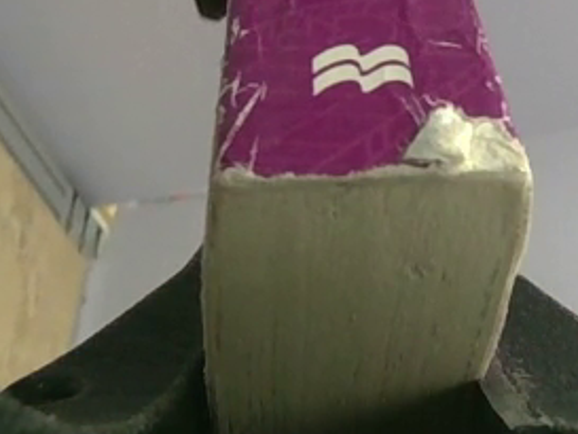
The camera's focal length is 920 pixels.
Input: Depth reading at the point at [223, 240]?
Options: 2.8 inches | 1.5 inches | 5.4 inches
Output: 2.8 inches
Input: So how far away from us is the point at [568, 322] in this picture?
Options: 3.6 inches | 2.2 inches
Output: 3.6 inches
Input: What's the depth of the point at [282, 331] in this frame?
Options: 1.4 inches | 3.0 inches
Output: 3.0 inches
Input: Depth check: is the point at [392, 73] in front of the point at [79, 125] from the camera's point of view?
Options: No | Yes
Output: Yes
Input: How far does the camera sit from the point at [121, 147]?
Options: 25.0 inches | 37.5 inches
Output: 37.5 inches
Input: distance camera the point at [168, 185]
Options: 39.1 inches | 20.1 inches
Output: 39.1 inches
Input: Tell me how far it is between the point at [282, 331] and the point at [392, 73].
Options: 1.5 inches | 0.9 inches
Output: 0.9 inches
